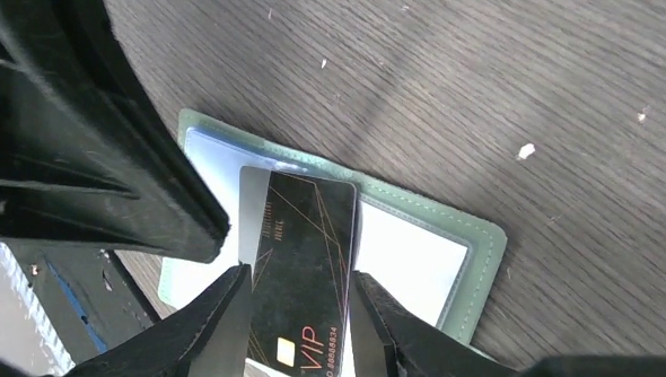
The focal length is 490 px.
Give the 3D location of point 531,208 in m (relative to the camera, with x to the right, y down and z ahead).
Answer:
(0.059, 0.006, 0.148)

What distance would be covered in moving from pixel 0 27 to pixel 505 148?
139 millimetres

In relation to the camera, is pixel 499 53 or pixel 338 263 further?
pixel 338 263

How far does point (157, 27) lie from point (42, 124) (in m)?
0.119

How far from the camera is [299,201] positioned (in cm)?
18.5

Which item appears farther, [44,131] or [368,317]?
[44,131]

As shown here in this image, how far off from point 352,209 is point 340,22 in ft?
0.224

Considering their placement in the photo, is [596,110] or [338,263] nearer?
[596,110]

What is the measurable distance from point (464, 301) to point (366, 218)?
4.3 cm

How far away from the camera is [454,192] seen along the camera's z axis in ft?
0.531

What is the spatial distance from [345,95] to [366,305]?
0.096 meters

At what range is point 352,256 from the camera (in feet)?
0.579

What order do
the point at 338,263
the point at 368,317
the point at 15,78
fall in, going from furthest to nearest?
the point at 338,263 → the point at 15,78 → the point at 368,317

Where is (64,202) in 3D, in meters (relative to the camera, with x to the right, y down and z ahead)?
(-0.090, 0.005, 0.159)

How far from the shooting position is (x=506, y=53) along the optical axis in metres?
0.149

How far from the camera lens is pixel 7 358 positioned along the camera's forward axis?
0.414 meters

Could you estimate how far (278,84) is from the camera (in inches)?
7.91

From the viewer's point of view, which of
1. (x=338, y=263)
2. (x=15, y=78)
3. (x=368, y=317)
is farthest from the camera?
(x=338, y=263)

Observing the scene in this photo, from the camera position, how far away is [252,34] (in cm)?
20.7

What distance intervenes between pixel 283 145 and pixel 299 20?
4.8 cm

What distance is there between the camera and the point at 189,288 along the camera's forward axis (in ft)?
0.782

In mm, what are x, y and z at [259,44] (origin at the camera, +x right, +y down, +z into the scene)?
(-31, -59, 205)

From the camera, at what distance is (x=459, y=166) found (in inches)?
6.28
